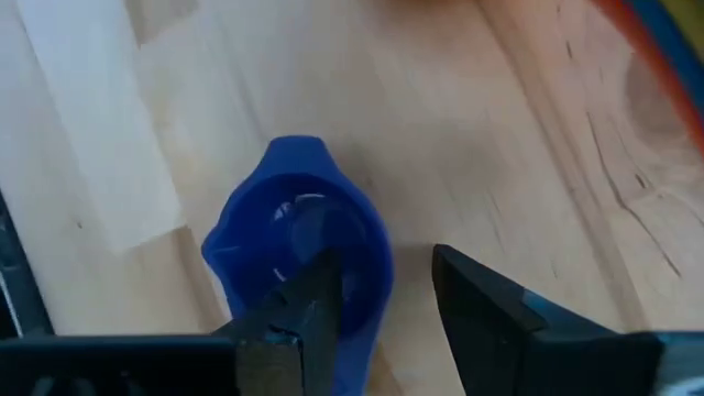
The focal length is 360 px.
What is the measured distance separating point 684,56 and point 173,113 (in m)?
0.158

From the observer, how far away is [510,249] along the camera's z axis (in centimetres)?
10.4

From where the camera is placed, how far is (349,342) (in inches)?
3.84

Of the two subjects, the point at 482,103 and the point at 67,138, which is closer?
the point at 482,103

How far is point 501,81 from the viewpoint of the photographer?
10.1 centimetres

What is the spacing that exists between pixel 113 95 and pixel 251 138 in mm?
66

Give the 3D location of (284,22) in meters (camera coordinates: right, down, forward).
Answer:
(-0.024, -0.058, 0.118)

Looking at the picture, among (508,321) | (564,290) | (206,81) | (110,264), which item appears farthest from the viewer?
(110,264)

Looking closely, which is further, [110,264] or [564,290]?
[110,264]

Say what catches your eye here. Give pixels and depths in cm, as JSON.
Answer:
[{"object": "purple measuring cup", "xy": [303, 238], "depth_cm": 11.6}]

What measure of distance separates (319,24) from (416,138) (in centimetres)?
4.8

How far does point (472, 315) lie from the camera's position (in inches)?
3.10

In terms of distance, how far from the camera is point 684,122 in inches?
3.52

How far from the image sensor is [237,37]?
12.3 cm

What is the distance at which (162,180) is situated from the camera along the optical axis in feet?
0.454

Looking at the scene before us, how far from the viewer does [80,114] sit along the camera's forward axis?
0.147 meters

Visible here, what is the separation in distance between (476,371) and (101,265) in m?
0.155

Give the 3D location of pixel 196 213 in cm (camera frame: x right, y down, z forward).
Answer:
(-6.1, 0.6, 13.5)
